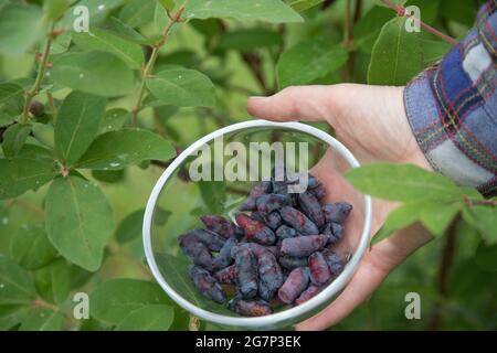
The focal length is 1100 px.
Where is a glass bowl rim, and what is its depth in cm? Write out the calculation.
Pixel: (288, 311)
Opposite edges: (145, 254), (370, 212)
Size in pixels = √((370 - 145)² + (254 - 212)²) = 229 px
True size ≈ 11.8 cm
Depth = focal length · true size / size in pixels = 1100 · 11.8 / 229 = 56.7 cm
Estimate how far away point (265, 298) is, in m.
0.587
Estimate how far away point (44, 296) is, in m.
0.667
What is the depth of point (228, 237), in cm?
61.7
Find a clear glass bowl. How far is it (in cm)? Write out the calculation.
Pixel: (226, 200)
Opposite edges: (145, 250), (357, 164)
Size in pixels = √((357 - 145)² + (250 - 164)²) = 229 px
True size ≈ 12.9 cm
Depth = focal length · true size / size in pixels = 1100 · 12.9 / 229 = 62.0 cm
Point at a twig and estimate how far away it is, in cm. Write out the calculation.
Pixel: (154, 60)
Opposite edges: (133, 124), (186, 1)
Size in pixels = √((186 - 133)² + (124 - 1)²) = 134 px
True size ≈ 6.7 cm
Depth = focal length · true size / size in pixels = 1100 · 6.7 / 134 = 55.0 cm
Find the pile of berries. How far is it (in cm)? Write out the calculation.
Pixel: (268, 249)
Opposite edges: (193, 280), (350, 210)
Size in pixels = √((350 - 193)² + (280 - 210)²) = 172 px
True size ≈ 9.4 cm
Depth = focal length · true size / size in pixels = 1100 · 9.4 / 172 = 60.1 cm
